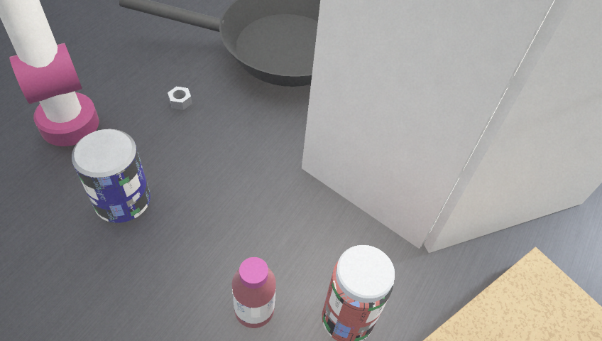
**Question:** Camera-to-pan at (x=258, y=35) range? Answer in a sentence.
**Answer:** I'd estimate 91.5 centimetres.

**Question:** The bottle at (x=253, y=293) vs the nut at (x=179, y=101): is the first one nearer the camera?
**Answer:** Yes.

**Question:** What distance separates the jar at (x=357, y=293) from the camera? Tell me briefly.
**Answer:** Looks like 49.2 centimetres.

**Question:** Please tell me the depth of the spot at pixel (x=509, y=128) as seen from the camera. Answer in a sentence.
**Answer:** It's 48.3 centimetres away.

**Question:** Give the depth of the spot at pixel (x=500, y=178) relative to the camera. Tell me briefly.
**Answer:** Roughly 56.6 centimetres.

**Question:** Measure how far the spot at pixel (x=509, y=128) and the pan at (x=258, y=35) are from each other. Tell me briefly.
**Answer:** Straight line: 55.1 centimetres.

